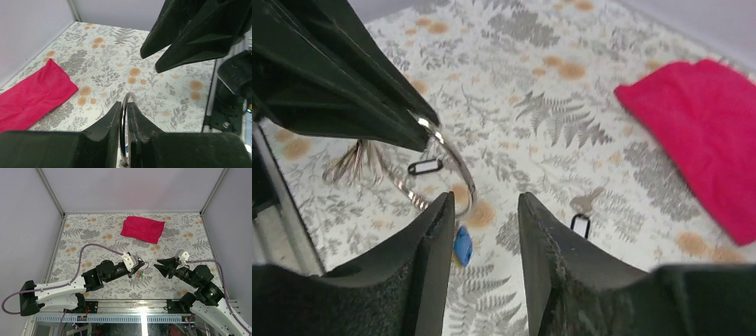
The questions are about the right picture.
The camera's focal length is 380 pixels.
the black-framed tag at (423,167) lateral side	Left
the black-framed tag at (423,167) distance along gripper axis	9.2 in
